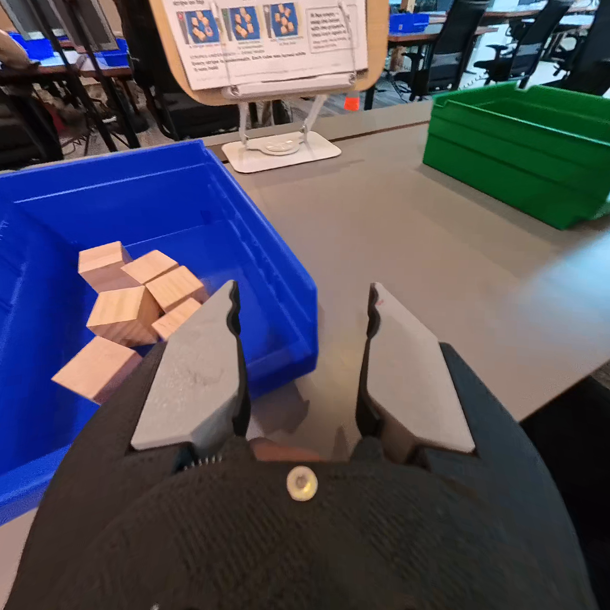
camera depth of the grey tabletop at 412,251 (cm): 32.7
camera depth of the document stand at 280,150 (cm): 52.5
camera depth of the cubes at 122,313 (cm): 21.4
